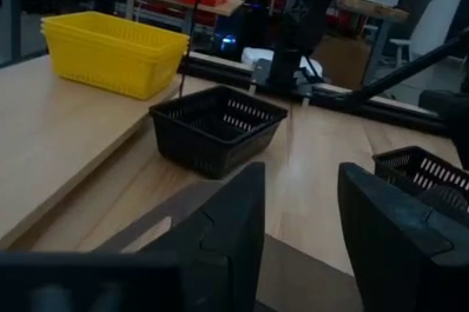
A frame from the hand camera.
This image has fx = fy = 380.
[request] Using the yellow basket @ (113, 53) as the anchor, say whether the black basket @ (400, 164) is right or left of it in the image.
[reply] right
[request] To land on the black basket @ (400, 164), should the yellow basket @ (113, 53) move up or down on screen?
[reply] down
